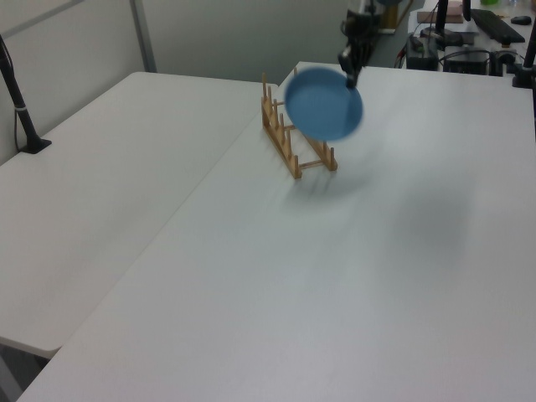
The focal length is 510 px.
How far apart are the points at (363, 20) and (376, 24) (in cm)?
3.3
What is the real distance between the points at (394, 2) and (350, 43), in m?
0.188
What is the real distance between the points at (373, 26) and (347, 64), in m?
0.097
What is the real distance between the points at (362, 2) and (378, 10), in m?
0.040
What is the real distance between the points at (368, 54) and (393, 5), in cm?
24.2
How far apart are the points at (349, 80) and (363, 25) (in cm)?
14.3
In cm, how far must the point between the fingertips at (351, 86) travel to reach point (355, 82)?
1.9
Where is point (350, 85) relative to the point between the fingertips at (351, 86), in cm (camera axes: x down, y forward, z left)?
0.0, -2.0, 0.5
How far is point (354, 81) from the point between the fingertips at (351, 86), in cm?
2.4
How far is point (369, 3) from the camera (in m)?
1.085
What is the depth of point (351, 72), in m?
1.190
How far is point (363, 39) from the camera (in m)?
1.139
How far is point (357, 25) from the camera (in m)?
1.124
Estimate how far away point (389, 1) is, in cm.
97.4
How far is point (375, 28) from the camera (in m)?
1.135
